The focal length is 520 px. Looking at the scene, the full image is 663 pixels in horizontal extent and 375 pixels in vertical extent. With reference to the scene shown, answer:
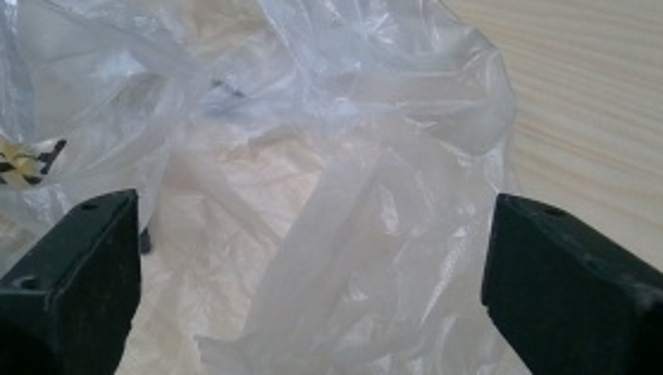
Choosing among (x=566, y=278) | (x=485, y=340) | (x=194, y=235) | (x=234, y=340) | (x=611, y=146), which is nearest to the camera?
(x=566, y=278)

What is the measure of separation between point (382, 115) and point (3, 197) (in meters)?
0.154

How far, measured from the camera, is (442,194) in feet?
0.612

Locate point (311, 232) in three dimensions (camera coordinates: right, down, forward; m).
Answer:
(-0.008, 0.017, 0.201)

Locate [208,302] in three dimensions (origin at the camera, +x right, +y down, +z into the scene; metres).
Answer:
(-0.045, 0.042, 0.186)

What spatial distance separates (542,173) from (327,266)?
101mm

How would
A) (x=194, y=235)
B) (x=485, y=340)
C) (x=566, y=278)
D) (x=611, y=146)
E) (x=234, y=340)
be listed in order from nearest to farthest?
(x=566, y=278) < (x=485, y=340) < (x=234, y=340) < (x=194, y=235) < (x=611, y=146)

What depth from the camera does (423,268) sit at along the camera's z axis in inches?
6.86

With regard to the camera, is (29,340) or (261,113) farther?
(261,113)

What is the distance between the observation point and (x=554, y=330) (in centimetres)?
8.4

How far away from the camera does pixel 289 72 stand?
0.252 metres

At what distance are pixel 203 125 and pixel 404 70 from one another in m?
0.095

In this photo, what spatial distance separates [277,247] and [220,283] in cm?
2.6

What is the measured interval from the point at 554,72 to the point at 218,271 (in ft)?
0.617

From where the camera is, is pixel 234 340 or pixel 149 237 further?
pixel 149 237

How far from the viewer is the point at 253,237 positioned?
20.3 cm

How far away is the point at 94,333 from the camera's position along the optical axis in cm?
7.3

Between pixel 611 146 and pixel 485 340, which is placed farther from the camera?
pixel 611 146

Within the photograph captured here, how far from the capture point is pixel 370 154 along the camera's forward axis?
0.218m

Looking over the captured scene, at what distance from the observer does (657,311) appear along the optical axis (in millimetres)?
68

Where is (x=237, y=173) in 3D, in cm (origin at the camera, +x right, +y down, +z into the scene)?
(-4.1, -0.6, 22.3)

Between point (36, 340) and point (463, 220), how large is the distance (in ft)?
0.463

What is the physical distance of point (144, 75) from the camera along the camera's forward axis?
19.1 cm
